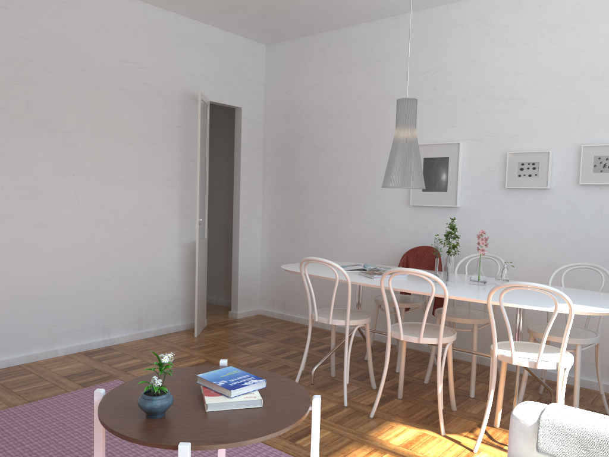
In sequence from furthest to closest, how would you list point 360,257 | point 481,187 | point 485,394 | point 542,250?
1. point 360,257
2. point 481,187
3. point 542,250
4. point 485,394

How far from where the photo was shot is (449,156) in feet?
14.1

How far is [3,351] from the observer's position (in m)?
3.82

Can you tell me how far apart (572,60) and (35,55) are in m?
3.86

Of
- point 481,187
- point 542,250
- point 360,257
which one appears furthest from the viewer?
point 360,257

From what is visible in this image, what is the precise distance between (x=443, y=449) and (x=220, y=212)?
13.4 ft

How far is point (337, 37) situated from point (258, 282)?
2651 mm

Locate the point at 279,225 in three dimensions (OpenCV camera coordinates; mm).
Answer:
(-269, -126, 5605)

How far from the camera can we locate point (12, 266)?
3.82 m

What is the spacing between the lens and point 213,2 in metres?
4.45

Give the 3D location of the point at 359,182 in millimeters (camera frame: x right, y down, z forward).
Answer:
(515, -512, 4935)

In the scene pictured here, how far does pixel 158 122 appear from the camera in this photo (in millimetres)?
4678

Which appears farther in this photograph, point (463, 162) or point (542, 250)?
point (463, 162)

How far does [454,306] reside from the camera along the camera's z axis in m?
3.92

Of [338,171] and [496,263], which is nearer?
[496,263]

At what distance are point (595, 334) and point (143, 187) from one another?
11.9 feet

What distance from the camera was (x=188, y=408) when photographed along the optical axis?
1.50 meters

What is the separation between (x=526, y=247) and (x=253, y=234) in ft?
9.18

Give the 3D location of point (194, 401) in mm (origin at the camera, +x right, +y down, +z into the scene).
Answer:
(-324, 482, 1555)

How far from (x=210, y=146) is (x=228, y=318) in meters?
2.09

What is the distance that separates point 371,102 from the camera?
4.82 meters

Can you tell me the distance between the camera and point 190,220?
502 centimetres

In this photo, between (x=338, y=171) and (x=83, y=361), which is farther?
(x=338, y=171)
